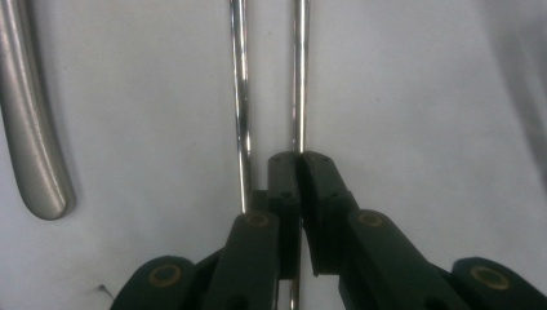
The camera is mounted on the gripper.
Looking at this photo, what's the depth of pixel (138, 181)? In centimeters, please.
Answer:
11.1
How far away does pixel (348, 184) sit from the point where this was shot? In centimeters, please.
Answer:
11.0
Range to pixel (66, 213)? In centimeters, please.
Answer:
11.1
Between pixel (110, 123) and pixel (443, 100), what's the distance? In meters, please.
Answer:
0.127
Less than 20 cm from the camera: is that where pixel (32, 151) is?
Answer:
yep
